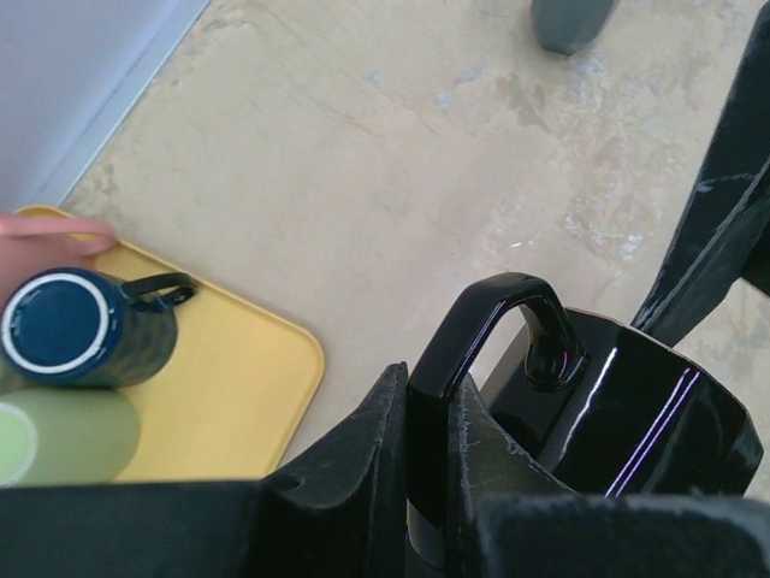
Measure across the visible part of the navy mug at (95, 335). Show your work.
Real size: about 8.3 cm
Edges: (93, 385), (99, 272)
Apparent size = sqrt((99 - 93)^2 + (385 - 272)^2) = 113 px
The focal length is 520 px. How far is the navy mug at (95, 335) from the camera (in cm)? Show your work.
Depth = focal length * real size / apparent size = 520 * 8.3 / 113 = 38.2 cm
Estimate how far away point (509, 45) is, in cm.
52.0
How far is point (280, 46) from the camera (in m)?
0.501
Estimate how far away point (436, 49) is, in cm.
51.3
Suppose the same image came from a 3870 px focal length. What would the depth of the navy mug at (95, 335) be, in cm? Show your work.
Depth = focal length * real size / apparent size = 3870 * 8.3 / 113 = 284.3 cm
